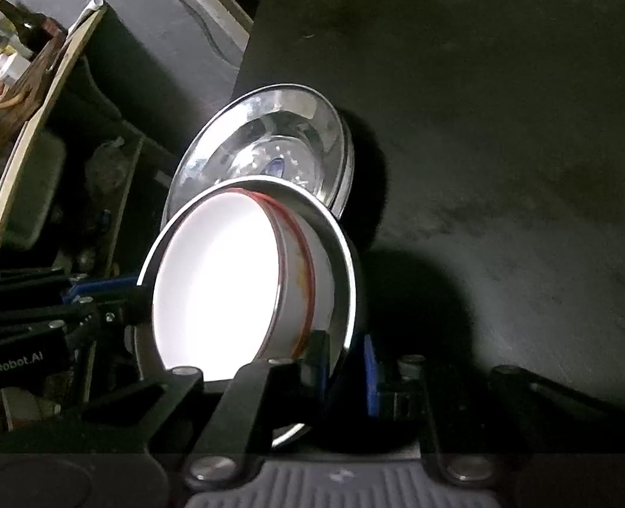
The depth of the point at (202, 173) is 339 mm.
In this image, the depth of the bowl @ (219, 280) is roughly 166 mm.
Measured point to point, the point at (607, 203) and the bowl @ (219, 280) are 200 mm apart.
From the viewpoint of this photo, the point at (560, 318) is 194 mm away.
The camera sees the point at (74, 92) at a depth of 1021 mm.
